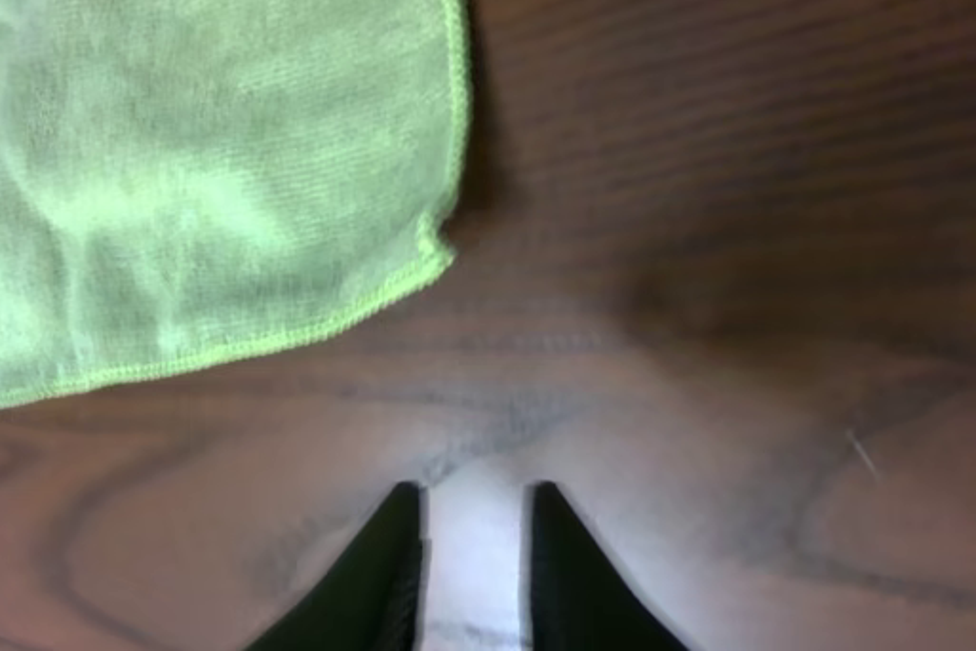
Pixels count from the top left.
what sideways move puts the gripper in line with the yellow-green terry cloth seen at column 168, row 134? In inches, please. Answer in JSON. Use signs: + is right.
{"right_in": -3.5}
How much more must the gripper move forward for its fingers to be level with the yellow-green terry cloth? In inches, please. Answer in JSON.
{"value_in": 4.4}
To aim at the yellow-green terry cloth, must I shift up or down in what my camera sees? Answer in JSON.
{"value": "up"}
